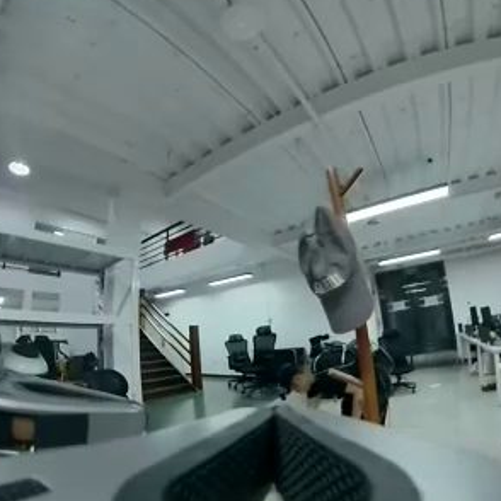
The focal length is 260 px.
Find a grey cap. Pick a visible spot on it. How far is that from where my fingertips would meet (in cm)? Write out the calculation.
Where the fingertips would meet: pixel (260, 400), depth ≈ 10.7 cm
Grey cap: pixel (333, 270), depth ≈ 52.0 cm
Ahead = object depth − fingertip depth = 52.0 − 10.7 = 41.3 cm
Right of the fingertips ≈ 12.3 cm
Down from the fingertips ≈ -7.3 cm
Straight-line distance = √(ahead² + right² + down²) = √(41.3² + 12.3² + (-7.3)²) = 43.7 cm
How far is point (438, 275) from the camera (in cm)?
497.7
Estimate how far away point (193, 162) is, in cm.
217.3
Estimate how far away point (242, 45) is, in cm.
116.6
